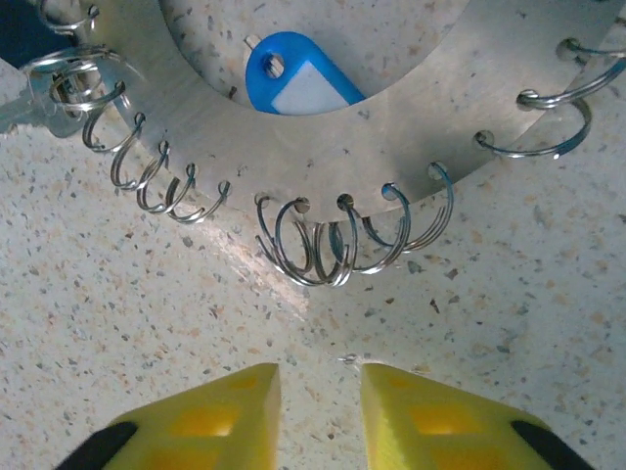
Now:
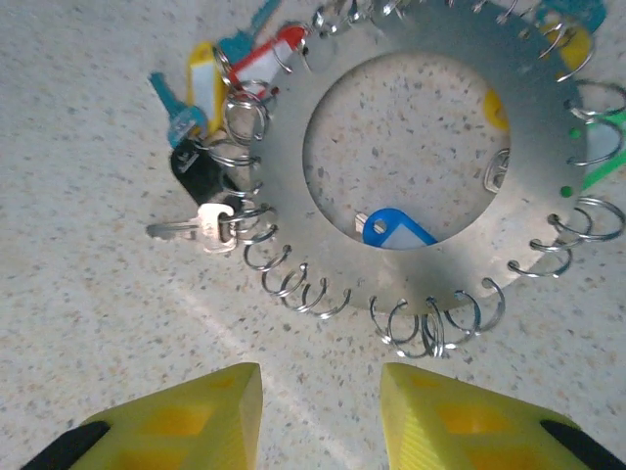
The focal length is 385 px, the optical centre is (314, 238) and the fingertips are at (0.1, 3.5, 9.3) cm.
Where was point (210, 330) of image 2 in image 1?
[92, 254]
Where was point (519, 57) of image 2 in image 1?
out of view
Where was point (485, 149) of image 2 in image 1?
out of view
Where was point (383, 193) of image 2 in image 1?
[280, 7]
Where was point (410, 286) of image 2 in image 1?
[314, 176]
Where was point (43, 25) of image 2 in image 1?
out of view
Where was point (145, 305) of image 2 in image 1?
[9, 225]
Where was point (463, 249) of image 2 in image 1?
[402, 111]
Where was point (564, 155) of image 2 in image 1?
out of view
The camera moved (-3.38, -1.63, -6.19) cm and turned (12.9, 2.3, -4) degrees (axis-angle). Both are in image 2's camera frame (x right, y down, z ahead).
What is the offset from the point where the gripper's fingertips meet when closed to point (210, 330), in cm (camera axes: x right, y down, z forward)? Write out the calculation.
In image 1: (92, 254)
Lens distortion: small
Corrected for the turn = (92, 254) rotated by (-12.9, -2.3, 4) degrees = (60, 327)
Disparity in x = 60 - 210 = -150 px
Pixels from centre = 60 - 314 = -254 px
Depth = (focal length × move right - pixels from centre × move ahead) / disparity = (385 × (-3.38) - (-254) × (-6.19)) / (-150) = (-1301.3 - 1572.26) / (-150) = -2873.56 / (-150) = 19.2 cm
Right of the camera = (x - centre x) × depth / focal length = (210 - 314) × 19.2 / 385 = -5.2 cm
Down from the camera = (y - centre y) × depth / focal length = (330 - 238) × 19.2 / 385 = 4.6 cm
From the fingertips = (right, down, depth) - fingertips = (-5.2, 4.6, 19.2) - (0.1, 3.5, 9.3) = (-5.3, 1.1, 9.9) cm
If I closed now, would that point be between the fingertips? no
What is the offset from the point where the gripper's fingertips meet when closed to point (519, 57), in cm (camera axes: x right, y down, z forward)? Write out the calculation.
In image 1: out of view, so can't triangulate
Estimated depth ≈ 15.2 cm
Right of the camera ≈ 8.2 cm
Down from the camera ≈ -7.3 cm
From the fingertips = (right, down, depth) - fingertips = (8.2, -7.3, 15.2) - (0.1, 3.5, 9.3) = (8.1, -10.8, 5.9) cm
If I closed now, would that point be between the fingertips? no
